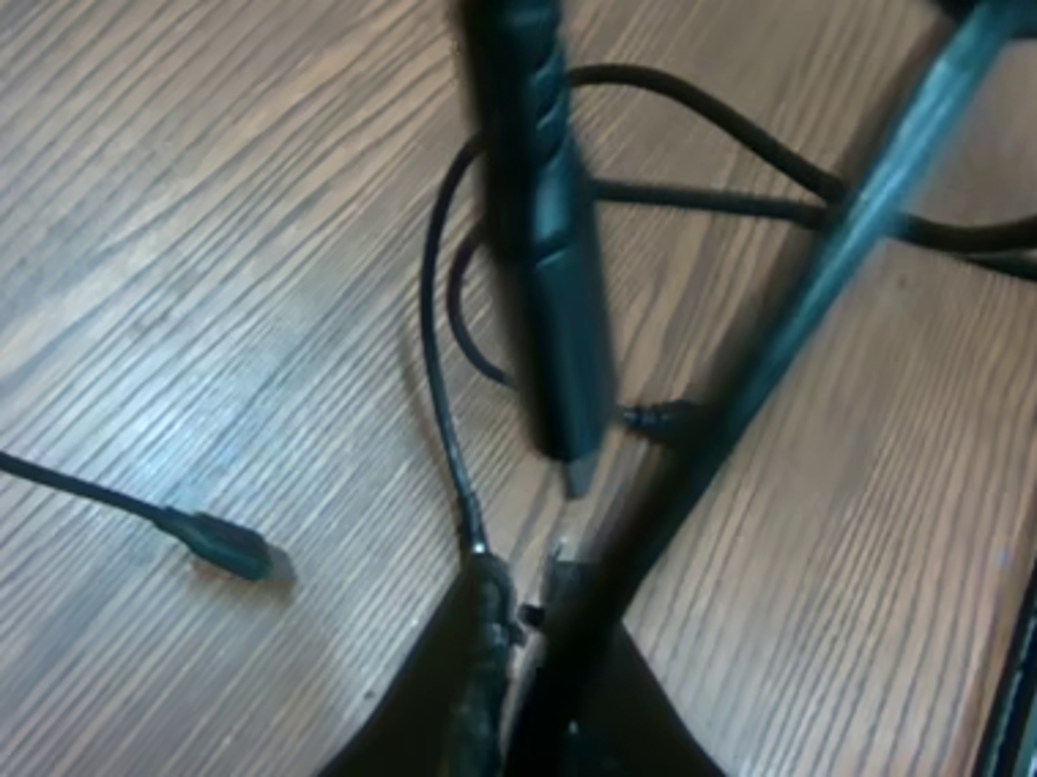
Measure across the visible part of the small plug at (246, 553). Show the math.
Actual size ≈ 4.6 cm
Opposite edges: (161, 511), (294, 577)
Apparent size = √((294 − 161)² + (577 − 511)²) = 148 px
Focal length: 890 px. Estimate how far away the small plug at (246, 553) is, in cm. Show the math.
Depth = focal length × actual size / apparent size = 890 × 4.6 / 148 = 27.7 cm
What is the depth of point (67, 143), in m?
0.312
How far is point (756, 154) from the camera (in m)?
0.411
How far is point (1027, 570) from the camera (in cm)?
37.1
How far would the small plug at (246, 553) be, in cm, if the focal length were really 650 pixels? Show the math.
Depth = focal length × actual size / apparent size = 650 × 4.6 / 148 = 20.2 cm
